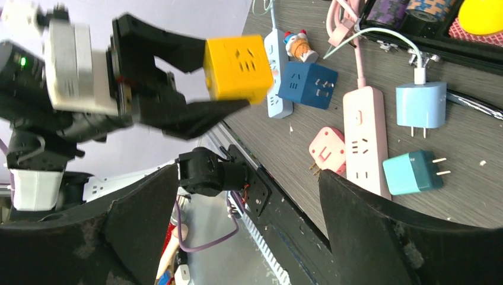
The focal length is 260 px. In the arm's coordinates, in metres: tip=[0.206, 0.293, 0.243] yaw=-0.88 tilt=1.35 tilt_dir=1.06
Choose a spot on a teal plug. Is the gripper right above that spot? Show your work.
Teal plug: pixel (413, 173)
Going straight down, the gripper lands at: (420, 189)
Gap right in the image ≈ -0.004 m
Gap up in the image ≈ 0.017 m
Image right, in the arm's axes = (cos(yaw), sin(yaw)) = (cos(-0.88), sin(-0.88)) = (0.637, -0.771)
Image up, in the arm's axes = (-sin(yaw), cos(yaw)) = (0.771, 0.637)
Move = gap right × image right + gap up × image up = -0.004 × (0.637, -0.771) + 0.017 × (0.771, 0.637) = (0.011, 0.014) m
New position = tip + move = (0.206, 0.293) + (0.011, 0.014) = (0.217, 0.307) m
Length of the move = √(0.011² + 0.014²) = 0.018 m
Lined up (within 0.02 m)? 0.018 < 0.02, so yes
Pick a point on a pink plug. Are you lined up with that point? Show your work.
Pink plug: pixel (327, 146)
Going straight down, the gripper lands at: (420, 189)
Gap right in the image ≈ -0.120 m
Gap up in the image ≈ 0.070 m
Image right, in the arm's axes = (cos(yaw), sin(yaw)) = (cos(-0.88), sin(-0.88)) = (0.637, -0.771)
Image up, in the arm's axes = (-sin(yaw), cos(yaw)) = (0.771, 0.637)
Move = gap right × image right + gap up × image up = -0.120 × (0.637, -0.771) + 0.070 × (0.771, 0.637) = (-0.022, 0.137) m
New position = tip + move = (0.206, 0.293) + (-0.022, 0.137) = (0.184, 0.430) m
Length of the move = √((-0.022)² + 0.137²) = 0.139 m
Lined up (within 0.02 m)? 0.139 ≥ 0.02, so no
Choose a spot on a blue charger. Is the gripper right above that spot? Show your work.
Blue charger: pixel (422, 98)
Going straight down, the gripper lands at: (420, 189)
Gap right in the image ≈ 0.022 m
Gap up in the image ≈ 0.087 m
Image right, in the arm's axes = (cos(yaw), sin(yaw)) = (cos(-0.88), sin(-0.88)) = (0.637, -0.771)
Image up, in the arm's axes = (-sin(yaw), cos(yaw)) = (0.771, 0.637)
Move = gap right × image right + gap up × image up = 0.022 × (0.637, -0.771) + 0.087 × (0.771, 0.637) = (0.081, 0.038) m
New position = tip + move = (0.206, 0.293) + (0.081, 0.038) = (0.287, 0.331) m
Length of the move = √(0.081² + 0.038²) = 0.089 m
Lined up (within 0.02 m)? 0.089 ≥ 0.02, so no
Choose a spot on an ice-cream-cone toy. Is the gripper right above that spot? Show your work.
Ice-cream-cone toy: pixel (299, 50)
Going straight down, the gripper lands at: (420, 189)
Gap right in the image ≈ -0.147 m
Gap up in the image ≈ 0.240 m
Image right, in the arm's axes = (cos(yaw), sin(yaw)) = (cos(-0.88), sin(-0.88)) = (0.637, -0.771)
Image up, in the arm's axes = (-sin(yaw), cos(yaw)) = (0.771, 0.637)
Move = gap right × image right + gap up × image up = -0.147 × (0.637, -0.771) + 0.240 × (0.771, 0.637) = (0.091, 0.266) m
New position = tip + move = (0.206, 0.293) + (0.091, 0.266) = (0.297, 0.559) m
Length of the move = √(0.091² + 0.266²) = 0.281 m
Lined up (within 0.02 m)? 0.281 ≥ 0.02, so no
